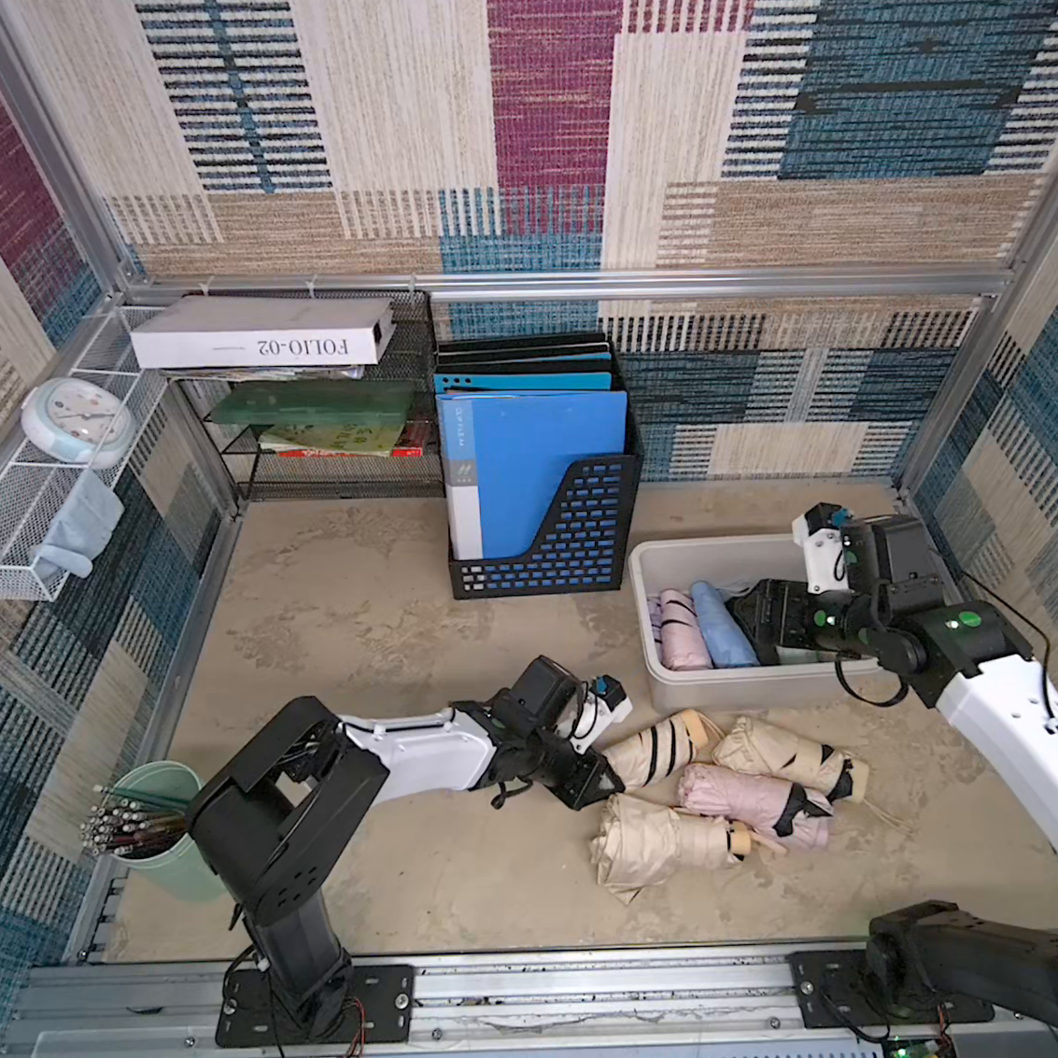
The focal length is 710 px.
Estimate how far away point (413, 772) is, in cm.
56.8
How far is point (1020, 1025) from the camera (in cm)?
73.7
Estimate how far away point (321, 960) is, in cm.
62.6
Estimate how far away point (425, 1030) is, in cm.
73.7
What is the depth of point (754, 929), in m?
0.80
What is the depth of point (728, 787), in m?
0.84
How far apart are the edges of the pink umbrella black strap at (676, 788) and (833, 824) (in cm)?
18.5
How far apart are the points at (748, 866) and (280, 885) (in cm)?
58.1
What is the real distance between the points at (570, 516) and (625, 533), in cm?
9.0
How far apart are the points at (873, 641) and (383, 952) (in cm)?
61.9
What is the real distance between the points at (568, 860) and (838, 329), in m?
0.83
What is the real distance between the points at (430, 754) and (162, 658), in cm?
67.4
